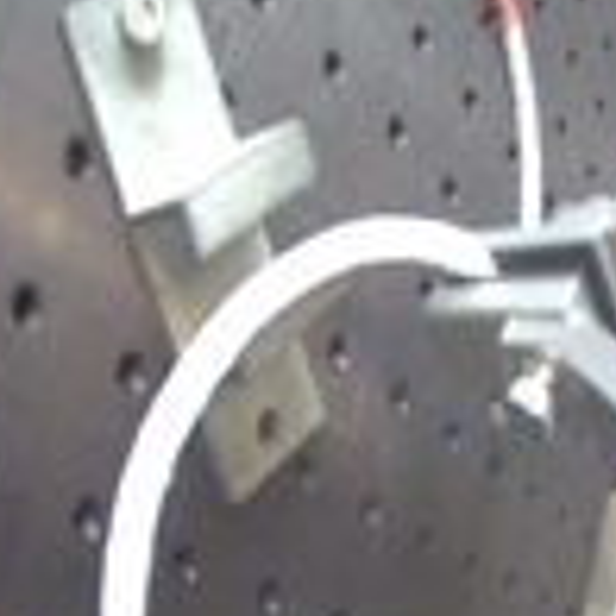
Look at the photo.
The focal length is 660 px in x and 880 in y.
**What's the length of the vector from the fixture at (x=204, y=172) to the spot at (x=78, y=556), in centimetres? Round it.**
6 cm

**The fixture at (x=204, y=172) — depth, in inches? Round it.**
5 in

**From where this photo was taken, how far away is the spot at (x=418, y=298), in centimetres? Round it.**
19 cm

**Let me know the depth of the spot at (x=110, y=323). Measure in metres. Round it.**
0.13 m

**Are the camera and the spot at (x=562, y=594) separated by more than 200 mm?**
Yep

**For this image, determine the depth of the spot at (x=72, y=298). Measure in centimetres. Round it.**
13 cm

